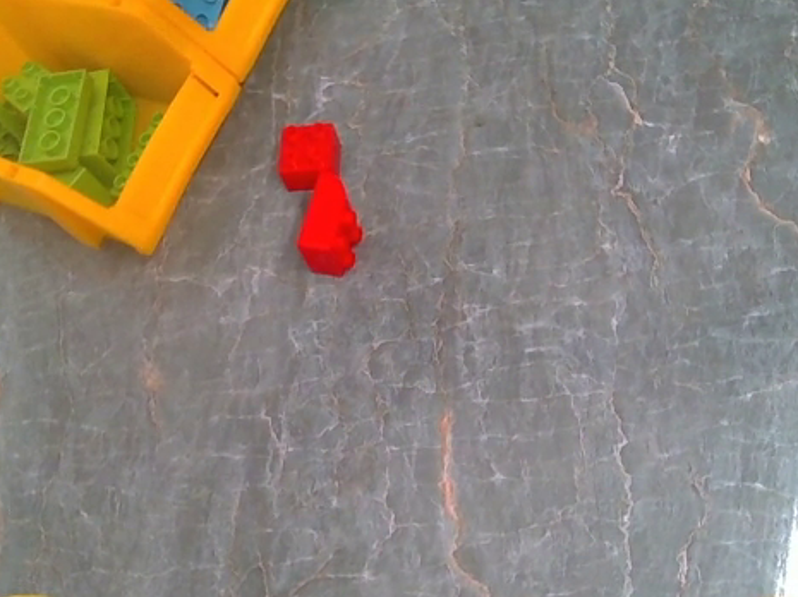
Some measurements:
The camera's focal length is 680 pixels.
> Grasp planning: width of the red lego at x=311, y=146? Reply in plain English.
A gripper closing on the red lego at x=311, y=146 needs an opening of about 3.5 cm.
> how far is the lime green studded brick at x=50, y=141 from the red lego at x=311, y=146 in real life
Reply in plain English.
A string stretched from the red lego at x=311, y=146 to the lime green studded brick at x=50, y=141 would measure 15.3 cm.
